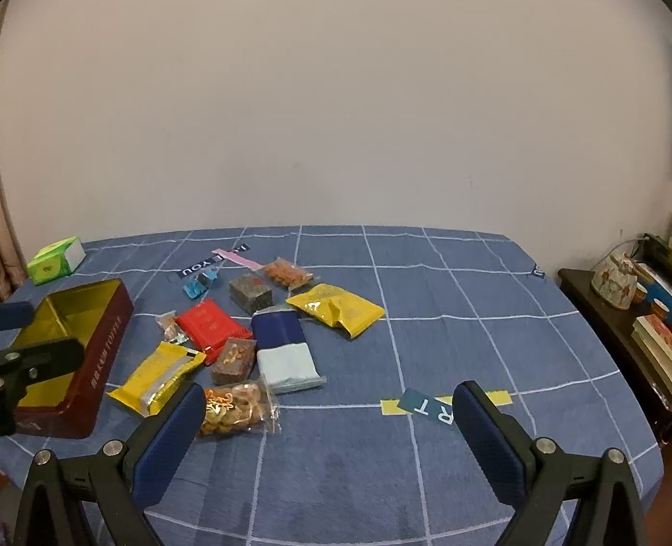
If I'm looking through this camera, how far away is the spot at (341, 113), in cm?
The depth is 50.1 centimetres.
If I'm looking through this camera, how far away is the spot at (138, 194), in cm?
The depth is 56.1 centimetres.
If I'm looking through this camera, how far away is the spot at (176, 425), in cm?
The depth is 7.2 centimetres.
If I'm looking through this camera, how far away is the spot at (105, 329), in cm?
The depth is 26.8 centimetres.
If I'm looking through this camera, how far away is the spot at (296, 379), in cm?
The depth is 25.3 centimetres.
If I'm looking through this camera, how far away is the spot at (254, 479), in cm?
The depth is 17.8 centimetres.
